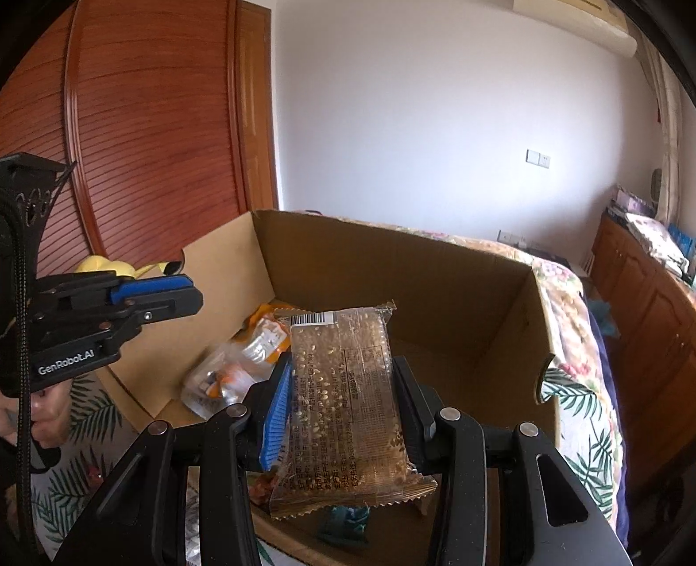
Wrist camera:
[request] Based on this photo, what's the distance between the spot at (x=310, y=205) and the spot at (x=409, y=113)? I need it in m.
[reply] Approx. 1.10 meters
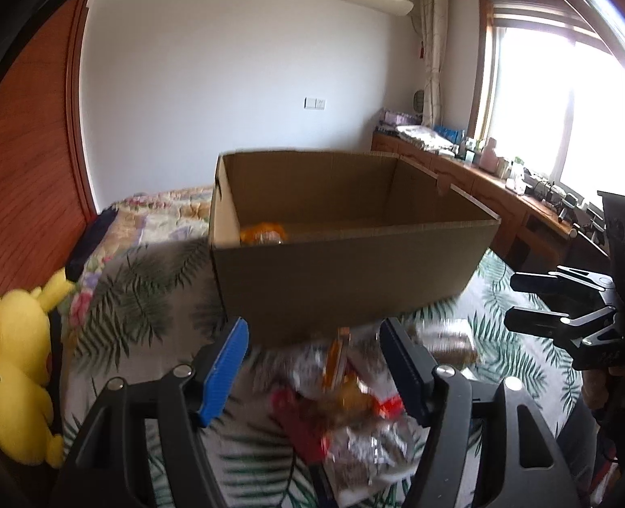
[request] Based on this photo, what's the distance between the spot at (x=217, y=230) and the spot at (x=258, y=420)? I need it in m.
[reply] Approx. 0.15 meters
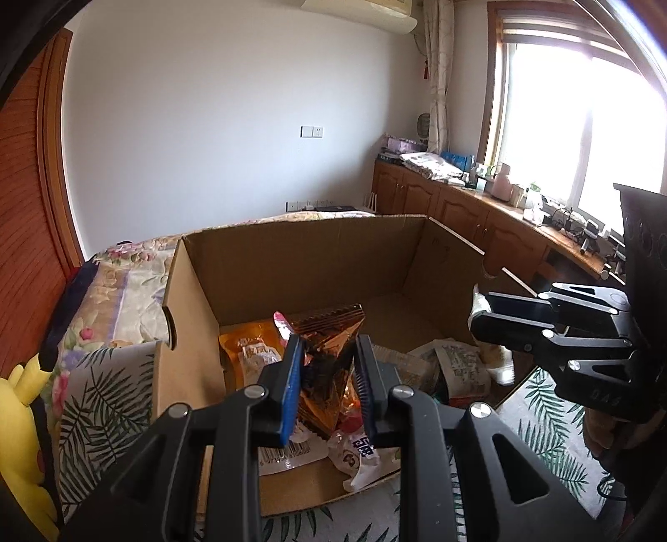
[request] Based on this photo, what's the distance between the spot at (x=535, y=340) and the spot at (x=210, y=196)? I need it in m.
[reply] Approx. 1.94 meters
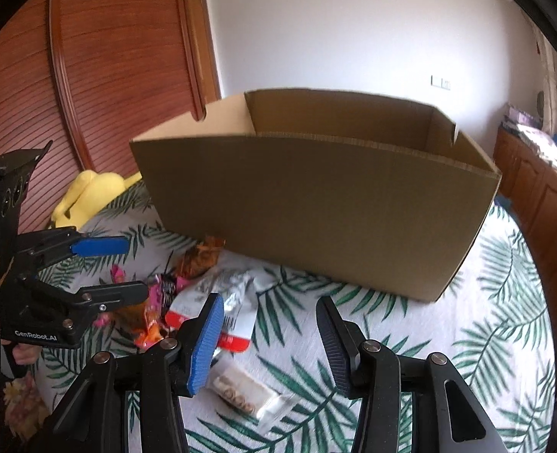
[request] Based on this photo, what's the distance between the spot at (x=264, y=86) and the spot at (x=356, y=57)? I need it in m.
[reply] Approx. 0.84 meters
